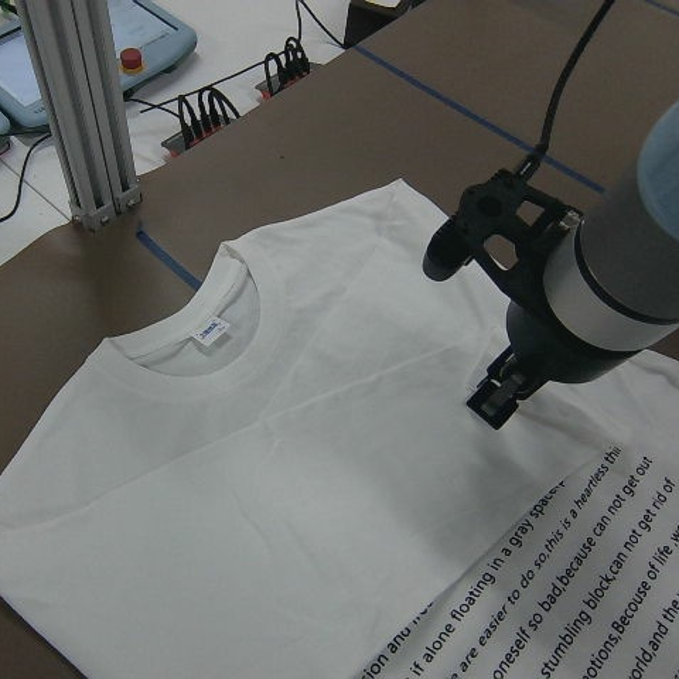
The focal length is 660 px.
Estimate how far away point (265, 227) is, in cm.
66.0
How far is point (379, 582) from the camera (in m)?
0.469
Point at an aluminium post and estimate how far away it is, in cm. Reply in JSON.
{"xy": [84, 115], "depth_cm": 55.4}
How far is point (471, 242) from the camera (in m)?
0.390
